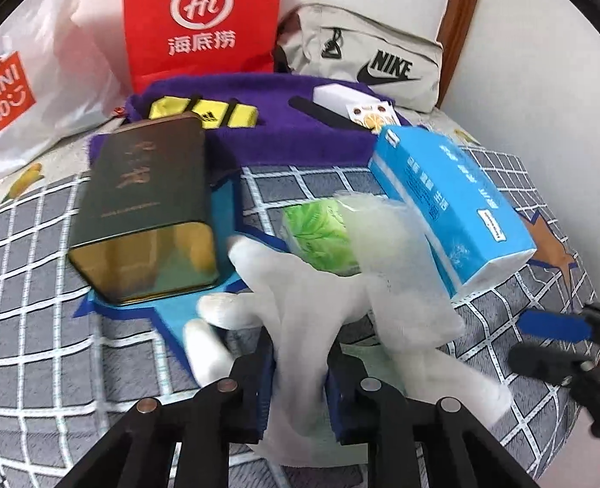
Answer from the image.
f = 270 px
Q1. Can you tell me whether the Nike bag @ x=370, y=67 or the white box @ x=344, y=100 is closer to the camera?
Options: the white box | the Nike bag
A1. the white box

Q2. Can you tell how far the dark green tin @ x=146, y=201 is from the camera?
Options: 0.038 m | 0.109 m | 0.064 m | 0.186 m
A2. 0.109 m

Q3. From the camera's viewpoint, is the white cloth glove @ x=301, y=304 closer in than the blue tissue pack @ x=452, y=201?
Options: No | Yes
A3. Yes

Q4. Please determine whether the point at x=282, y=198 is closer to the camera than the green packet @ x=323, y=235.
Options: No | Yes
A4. No

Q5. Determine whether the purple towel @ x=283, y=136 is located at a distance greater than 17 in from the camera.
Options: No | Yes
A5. No

